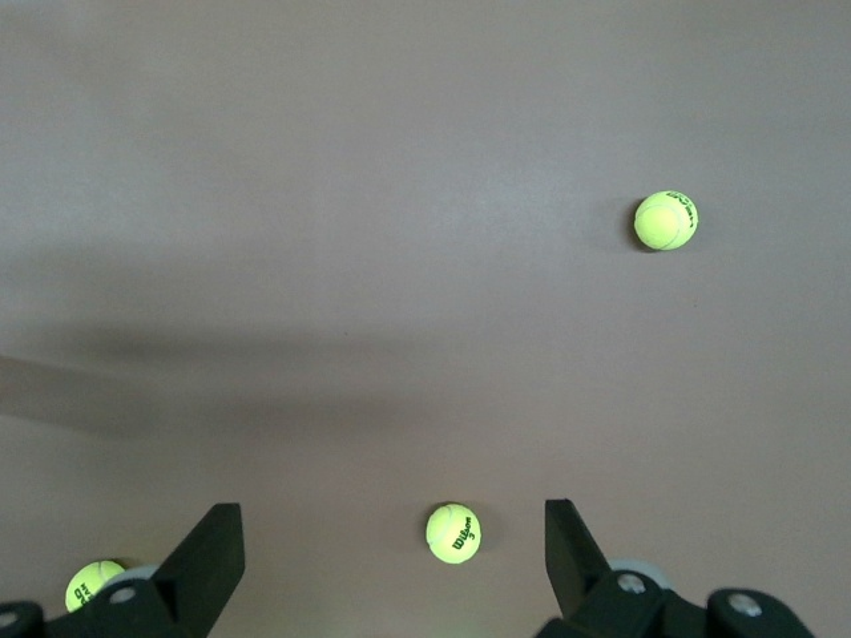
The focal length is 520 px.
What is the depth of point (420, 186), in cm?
61.9
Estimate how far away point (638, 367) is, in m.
0.644
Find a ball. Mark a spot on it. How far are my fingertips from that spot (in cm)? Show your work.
Where the fingertips would meet: pixel (394, 508), depth ≈ 16.4 cm
Ball: pixel (666, 215), depth ≈ 56.5 cm
Ahead = object depth - fingertip depth = 56.5 - 16.4 = 40.1 cm
Right of the fingertips ≈ 27.4 cm
Down from the fingertips ≈ -17.6 cm
Straight-line distance = sqrt(ahead^2 + right^2 + down^2) = sqrt(40.1^2 + 27.4^2 + (-17.6)^2) = 51.7 cm
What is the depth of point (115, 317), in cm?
64.2
